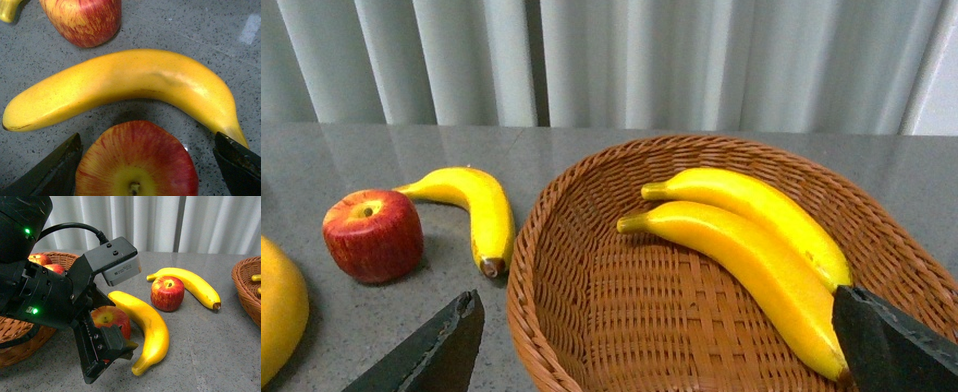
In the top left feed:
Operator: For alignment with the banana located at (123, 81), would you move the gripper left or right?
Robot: left
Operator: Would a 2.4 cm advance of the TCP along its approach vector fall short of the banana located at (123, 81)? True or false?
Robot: true
